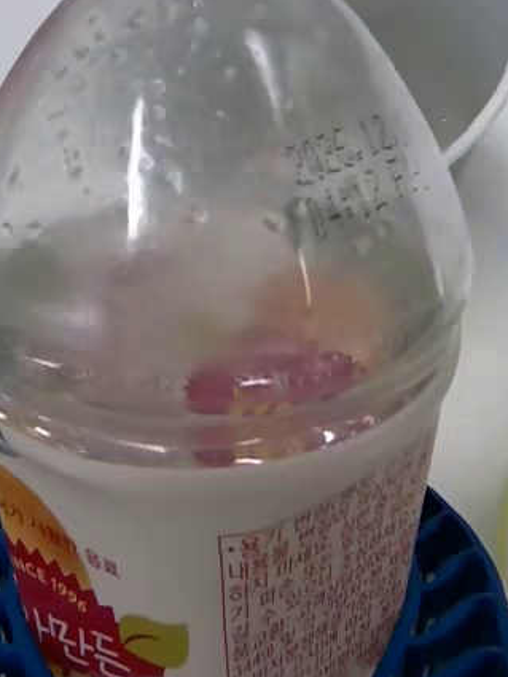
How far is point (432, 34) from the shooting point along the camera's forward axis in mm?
370

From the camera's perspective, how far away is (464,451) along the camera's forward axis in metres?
0.439

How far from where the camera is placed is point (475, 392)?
44.6 centimetres

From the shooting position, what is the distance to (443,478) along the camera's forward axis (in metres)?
0.437

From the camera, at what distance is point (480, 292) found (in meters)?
0.460

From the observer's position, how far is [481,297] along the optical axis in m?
0.460

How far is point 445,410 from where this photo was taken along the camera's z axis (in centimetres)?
44.8

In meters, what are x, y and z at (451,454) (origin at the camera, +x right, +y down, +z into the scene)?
(0.132, 0.077, 0.440)

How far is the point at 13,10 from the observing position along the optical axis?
24.41 inches
